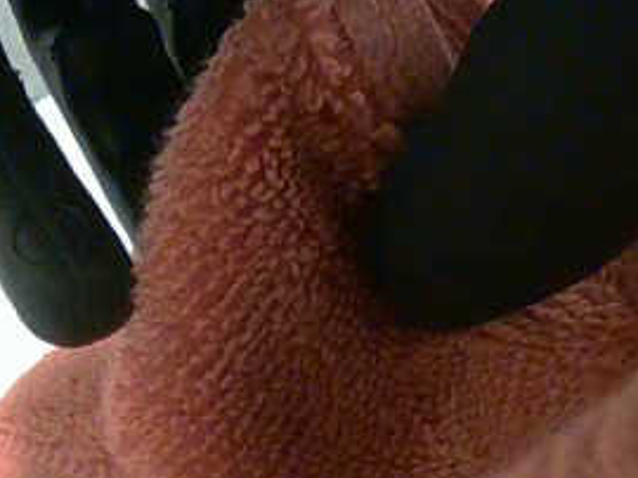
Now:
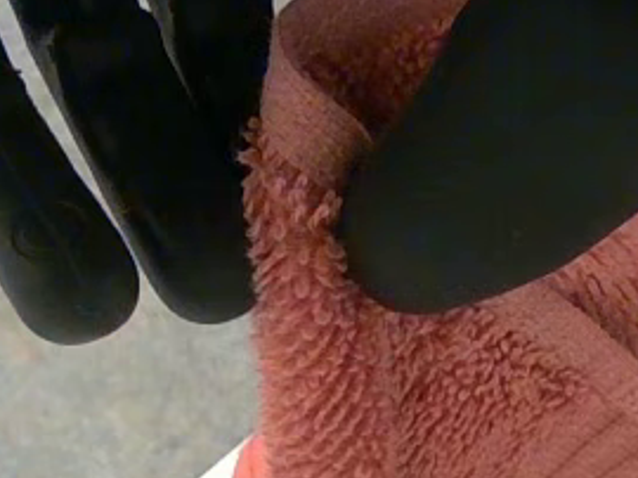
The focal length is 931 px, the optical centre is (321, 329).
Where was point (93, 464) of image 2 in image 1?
out of view
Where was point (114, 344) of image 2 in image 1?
out of view
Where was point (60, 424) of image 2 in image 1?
out of view
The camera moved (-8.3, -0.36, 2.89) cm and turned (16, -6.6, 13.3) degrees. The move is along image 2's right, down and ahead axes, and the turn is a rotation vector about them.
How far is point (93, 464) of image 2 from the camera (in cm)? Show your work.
In image 1: out of view, so can't triangulate
Depth ≈ 61.6 cm
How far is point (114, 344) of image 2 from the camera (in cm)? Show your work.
In image 1: out of view, so can't triangulate
Depth ≈ 61.3 cm
